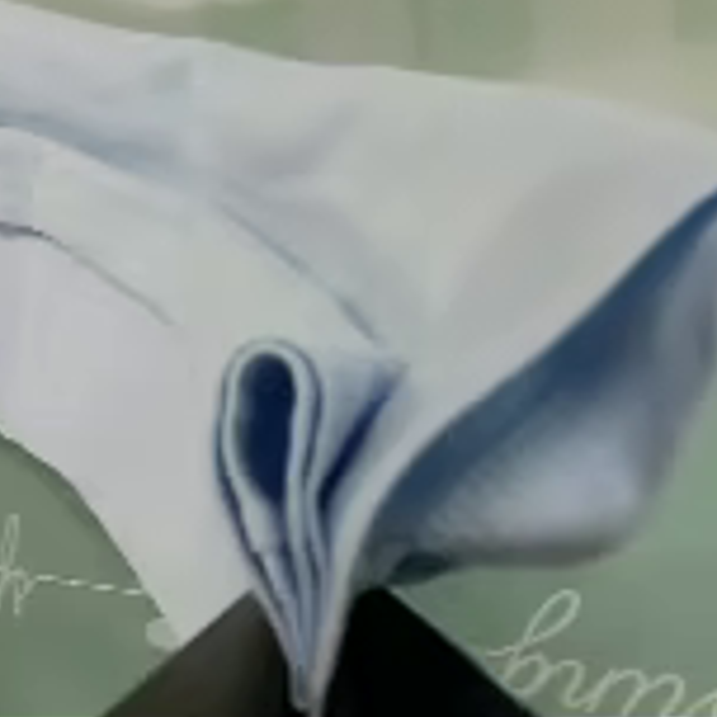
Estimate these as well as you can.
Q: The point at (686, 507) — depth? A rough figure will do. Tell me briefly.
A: 31 centimeters or so.
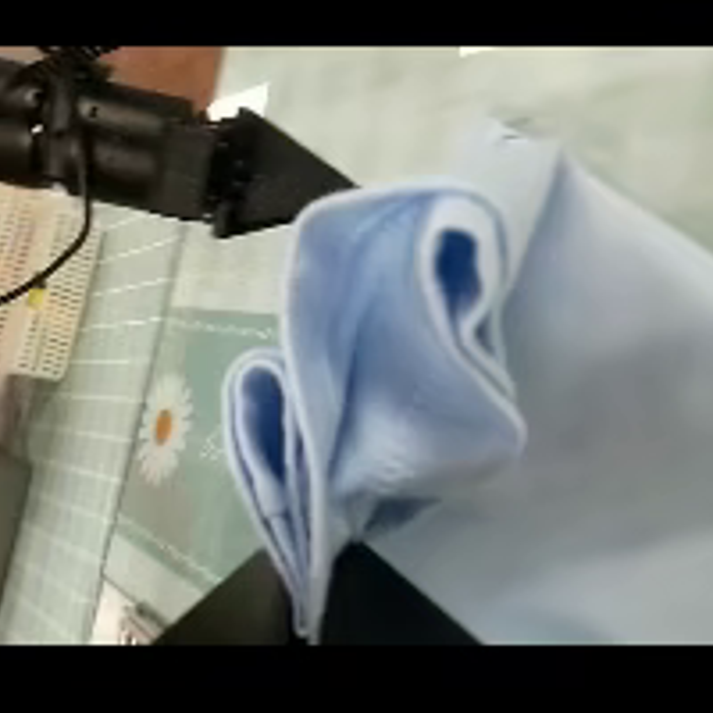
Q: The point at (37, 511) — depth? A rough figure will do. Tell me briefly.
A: 109 centimeters or so.
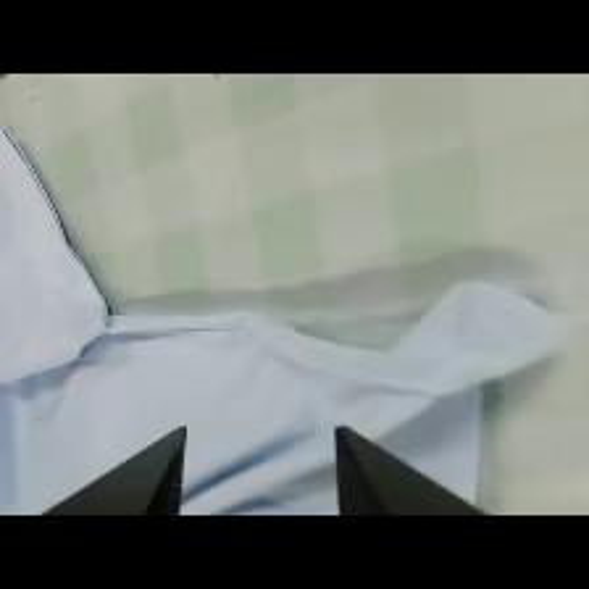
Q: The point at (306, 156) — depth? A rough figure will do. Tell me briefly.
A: 30 centimeters or so.
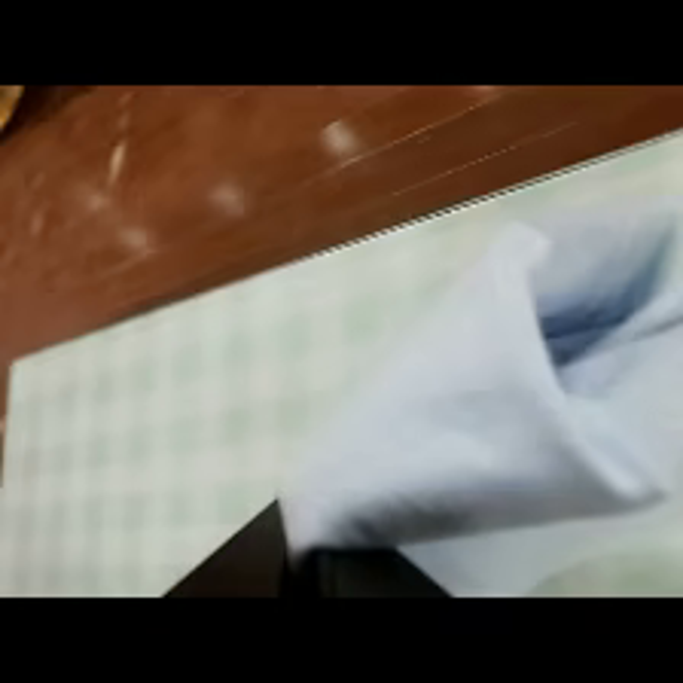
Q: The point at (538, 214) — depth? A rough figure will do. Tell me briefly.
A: 56 centimeters or so.
